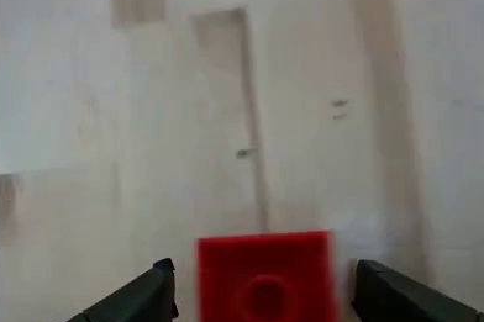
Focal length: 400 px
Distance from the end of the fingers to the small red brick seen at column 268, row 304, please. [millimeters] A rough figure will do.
21mm
